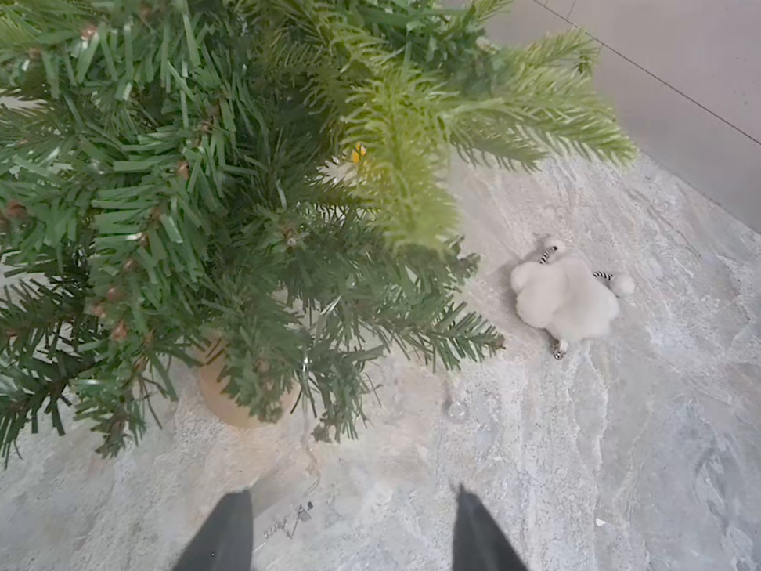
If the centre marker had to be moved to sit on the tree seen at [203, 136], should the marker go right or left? left
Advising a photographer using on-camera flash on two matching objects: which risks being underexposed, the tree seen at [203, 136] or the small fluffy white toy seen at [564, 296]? the small fluffy white toy
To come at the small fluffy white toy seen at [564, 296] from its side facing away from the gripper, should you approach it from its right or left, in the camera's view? right
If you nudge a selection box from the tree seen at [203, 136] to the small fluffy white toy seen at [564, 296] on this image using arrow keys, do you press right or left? right
